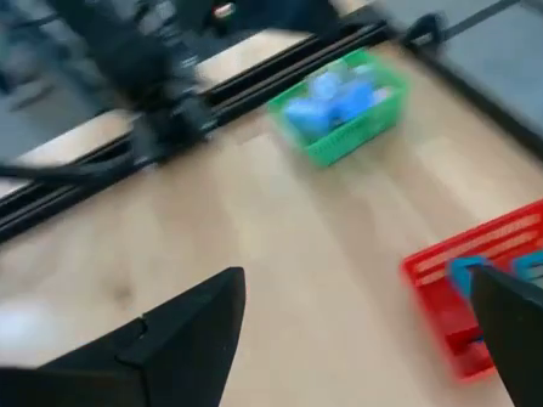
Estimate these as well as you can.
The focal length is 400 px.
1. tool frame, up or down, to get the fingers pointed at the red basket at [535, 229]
down
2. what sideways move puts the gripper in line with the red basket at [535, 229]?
183 mm right
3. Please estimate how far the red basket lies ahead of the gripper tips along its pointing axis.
roughly 241 mm
